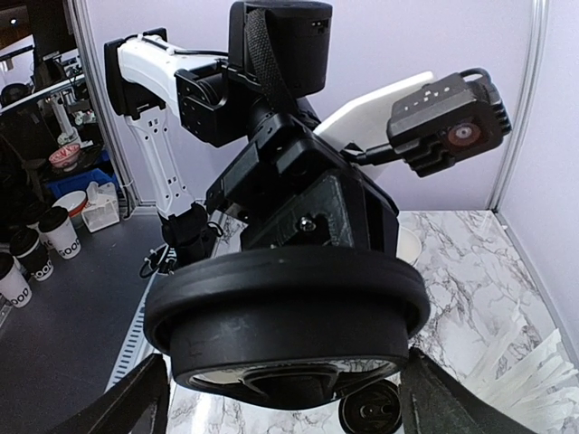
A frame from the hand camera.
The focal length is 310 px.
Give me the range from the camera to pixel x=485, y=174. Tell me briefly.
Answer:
About 28.2 in.
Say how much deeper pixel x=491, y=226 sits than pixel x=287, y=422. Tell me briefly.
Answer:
Around 11.4 in, I think.
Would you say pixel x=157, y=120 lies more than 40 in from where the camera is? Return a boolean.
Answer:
false
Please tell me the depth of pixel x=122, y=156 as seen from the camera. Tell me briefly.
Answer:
Its depth is about 29.8 in.
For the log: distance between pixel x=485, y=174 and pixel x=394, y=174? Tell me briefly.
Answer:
The distance is about 10.6 in.
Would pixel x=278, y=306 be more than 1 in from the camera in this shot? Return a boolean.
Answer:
true
